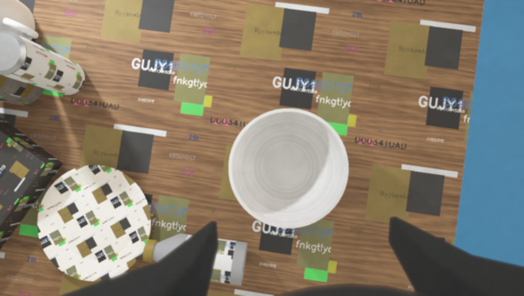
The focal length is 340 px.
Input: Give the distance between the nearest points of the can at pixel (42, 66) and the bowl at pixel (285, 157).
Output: 26.2 centimeters
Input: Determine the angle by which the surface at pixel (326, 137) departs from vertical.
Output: 19 deg
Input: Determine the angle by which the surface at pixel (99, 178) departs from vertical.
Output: 69 deg
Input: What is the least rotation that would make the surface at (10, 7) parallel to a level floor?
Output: 88 deg
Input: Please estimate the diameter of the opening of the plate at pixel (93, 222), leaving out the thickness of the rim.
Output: 16.5 centimeters
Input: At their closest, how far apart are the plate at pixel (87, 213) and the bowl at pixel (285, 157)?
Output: 14.6 centimeters
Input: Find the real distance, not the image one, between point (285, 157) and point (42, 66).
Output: 34.6 centimeters
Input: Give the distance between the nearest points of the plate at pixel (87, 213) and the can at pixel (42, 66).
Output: 11.4 centimeters
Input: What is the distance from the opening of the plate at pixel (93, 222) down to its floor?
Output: 1.0 centimeters
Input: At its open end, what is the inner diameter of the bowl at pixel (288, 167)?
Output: 14.6 centimeters
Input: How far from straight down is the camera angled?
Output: 3 deg
